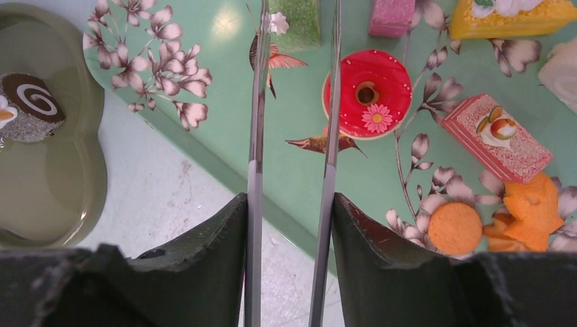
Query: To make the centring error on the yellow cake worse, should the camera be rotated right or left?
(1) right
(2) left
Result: 2
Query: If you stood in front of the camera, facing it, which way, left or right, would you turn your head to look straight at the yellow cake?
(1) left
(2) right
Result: 1
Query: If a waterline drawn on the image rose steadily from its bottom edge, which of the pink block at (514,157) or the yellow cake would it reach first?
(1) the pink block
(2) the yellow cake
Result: 1
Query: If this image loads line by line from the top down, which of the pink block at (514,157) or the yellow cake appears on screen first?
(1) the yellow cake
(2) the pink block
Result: 1
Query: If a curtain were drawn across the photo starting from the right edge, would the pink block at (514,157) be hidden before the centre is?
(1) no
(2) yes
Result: 2
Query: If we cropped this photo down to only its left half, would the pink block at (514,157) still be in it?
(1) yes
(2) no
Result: 2
